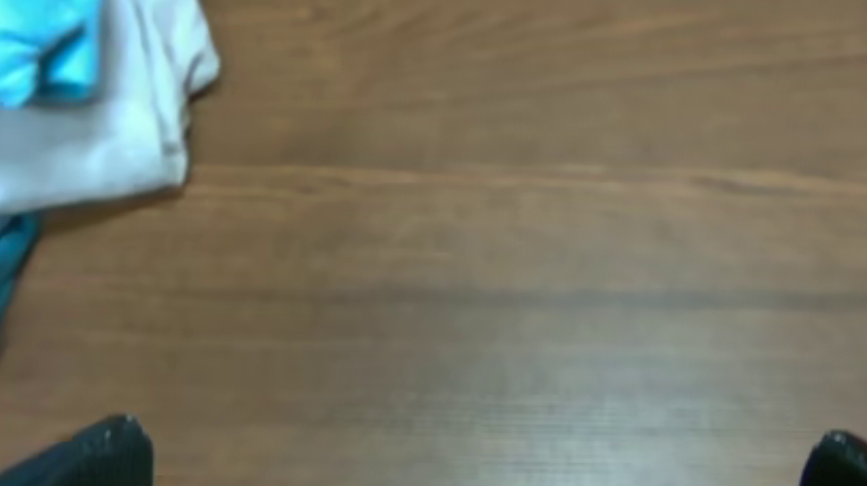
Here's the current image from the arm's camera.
How far does the beige garment at pixel x=79, y=128 sit to either side of the jaws? Answer in centimeters. Reply in plain English.

18.1 cm left to line up with the beige garment at pixel x=79, y=128.

Along the direction of approach, how far does the beige garment at pixel x=79, y=128 lie ahead of the tips? Answer in centimeters. Reply in plain English.

The beige garment at pixel x=79, y=128: 22.4 cm.

